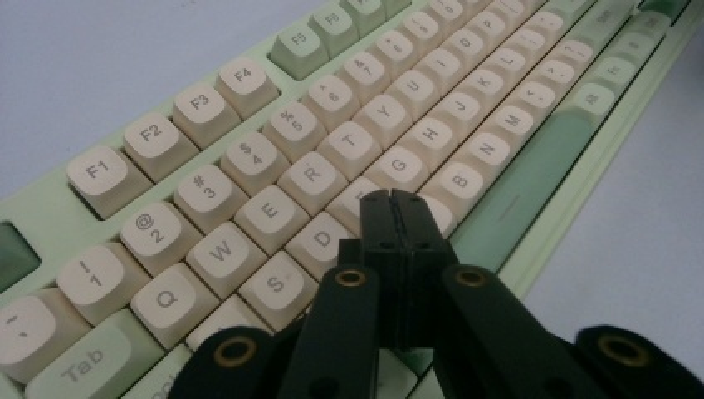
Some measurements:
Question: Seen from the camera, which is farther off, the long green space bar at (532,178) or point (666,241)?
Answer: Point (666,241), I'd say.

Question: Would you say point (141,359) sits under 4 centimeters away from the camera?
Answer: No

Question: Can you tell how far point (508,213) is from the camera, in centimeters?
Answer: It's 12.0 centimeters away.

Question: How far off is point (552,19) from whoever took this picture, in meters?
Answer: Somewhere near 0.171 meters.

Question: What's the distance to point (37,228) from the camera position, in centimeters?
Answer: That's 10.9 centimeters.

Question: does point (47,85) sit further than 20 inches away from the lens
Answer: No

